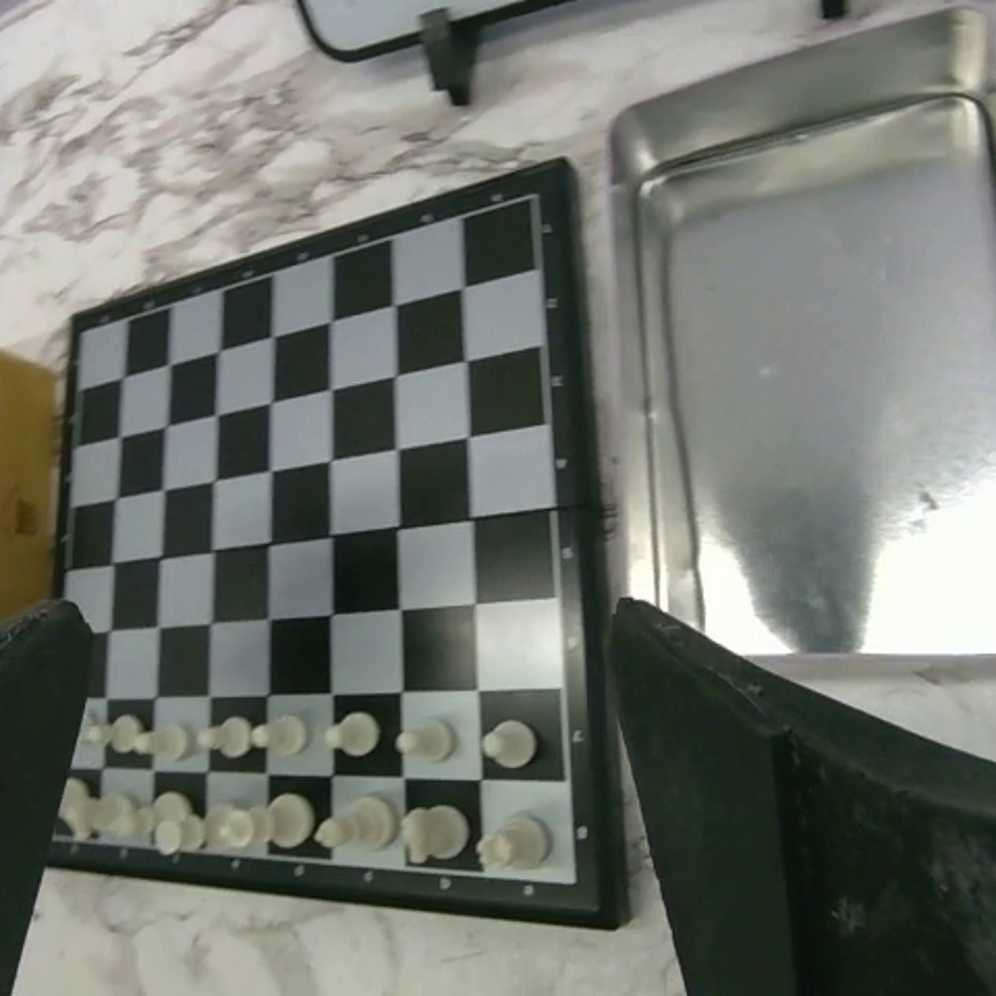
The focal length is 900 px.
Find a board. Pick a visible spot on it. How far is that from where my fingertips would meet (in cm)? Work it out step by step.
Where the fingertips would meet: at (344, 618), depth ~ 14.9 cm
Board: at (330, 559), depth ~ 37.2 cm
Forward = object depth - fingertip depth = 37.2 - 14.9 = 22.3 cm
Right of the fingertips ~ -1.3 cm
Down from the fingertips ~ 0.4 cm
Straight-line distance = sqrt(forward**2 + right**2 + down**2) = sqrt(22.3**2 + (-1.3)**2 + 0.4**2) = 22.3 cm
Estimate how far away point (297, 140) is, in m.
0.451
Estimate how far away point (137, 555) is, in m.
0.429
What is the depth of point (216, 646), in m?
0.393
